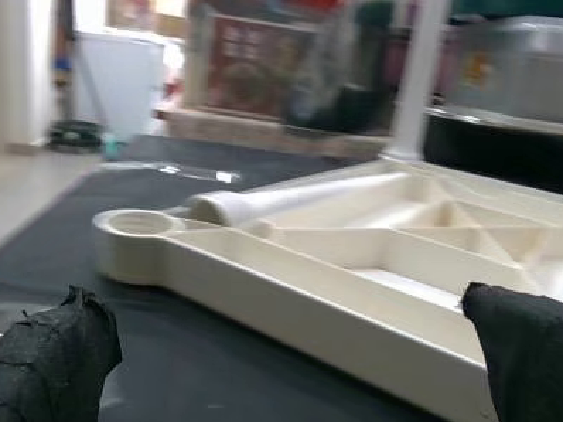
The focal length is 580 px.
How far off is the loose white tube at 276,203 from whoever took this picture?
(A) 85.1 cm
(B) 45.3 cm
(B)
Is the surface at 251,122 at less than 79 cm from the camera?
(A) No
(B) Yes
(A)
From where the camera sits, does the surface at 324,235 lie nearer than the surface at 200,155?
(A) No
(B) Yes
(B)
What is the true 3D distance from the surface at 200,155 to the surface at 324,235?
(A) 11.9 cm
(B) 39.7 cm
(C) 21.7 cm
(B)
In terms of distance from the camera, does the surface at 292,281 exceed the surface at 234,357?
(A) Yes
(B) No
(A)
